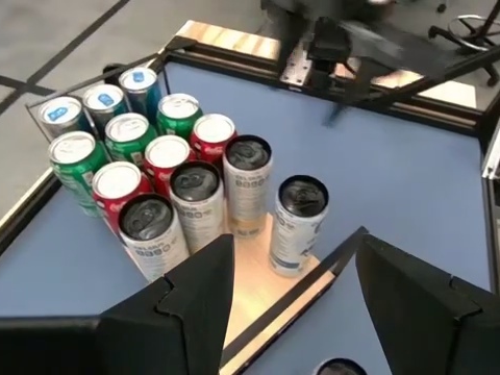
the silver can seen at 298,221 width across: 52 mm
viewer distance to the silver can seen at 298,221: 355 mm
